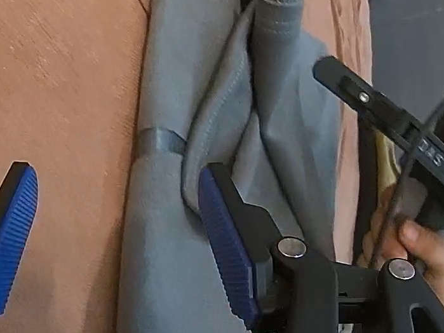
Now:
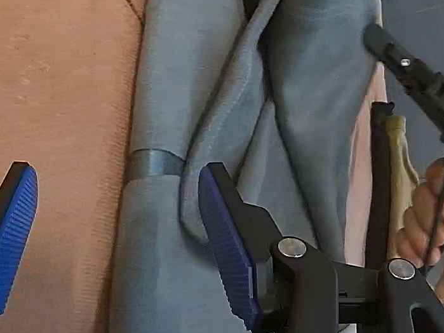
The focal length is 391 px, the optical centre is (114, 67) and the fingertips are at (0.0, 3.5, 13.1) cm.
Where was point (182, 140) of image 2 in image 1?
[184, 122]
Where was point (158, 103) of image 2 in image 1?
[163, 87]
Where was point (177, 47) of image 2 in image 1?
[180, 37]
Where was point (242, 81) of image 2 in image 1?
[236, 71]
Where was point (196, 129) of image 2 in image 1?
[196, 113]
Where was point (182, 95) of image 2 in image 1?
[184, 81]
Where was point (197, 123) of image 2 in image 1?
[197, 107]
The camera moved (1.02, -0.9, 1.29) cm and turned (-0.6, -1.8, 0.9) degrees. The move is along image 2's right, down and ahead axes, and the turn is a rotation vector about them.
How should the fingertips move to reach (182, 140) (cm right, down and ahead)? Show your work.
Same point in image 1: (184, 122)
Lens distortion: small
Without the rotation = (184, 122) rotated by (0.6, 1.8, -0.9) degrees = (197, 117)
Shift in y = 117 − 140 = -23 px
Pixels from centre = 117 − 67 = 50 px
Depth = (focal length × move down − pixels from centre × move ahead) ÷ shift = (391 × (-0.9) − 50 × 1.29) ÷ (-23) = (-351.9 − 64.5) ÷ (-23) = -416.4 ÷ (-23) = 18.1 cm
Right of the camera ≈ 3.3 cm
Down from the camera ≈ 3.5 cm
Offset = (right, down, depth) − fingertips = (3.3, 3.5, 18.1) − (0.0, 3.5, 13.1) = (3.3, 0.0, 5.0) cm
If I closed now, would that point be between the fingertips? no
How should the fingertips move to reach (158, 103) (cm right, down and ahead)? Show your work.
Same point in image 1: (163, 87)
Lens distortion: small
Without the rotation = (163, 87) rotated by (0.6, 1.8, -0.9) degrees = (176, 82)
Shift in y = 82 − 103 = -21 px
Pixels from centre = 82 − 67 = 15 px
Depth = (focal length × move down − pixels from centre × move ahead) ÷ shift = (391 × (-0.9) − 15 × 1.29) ÷ (-21) = (-351.9 − 19.35) ÷ (-21) = -371.25 ÷ (-21) = 17.7 cm
Right of the camera = (x − centre x) × depth ÷ focal length = (158 − 114) × 17.7 ÷ 391 = 2.0 cm
Down from the camera = (y − centre y) × depth ÷ focal length = (103 − 67) × 17.7 ÷ 391 = 1.6 cm
Offset = (right, down, depth) − fingertips = (2.0, 1.6, 17.7) − (0.0, 3.5, 13.1) = (2.0, -1.9, 4.6) cm
If I closed now, would that point be between the fingertips? no
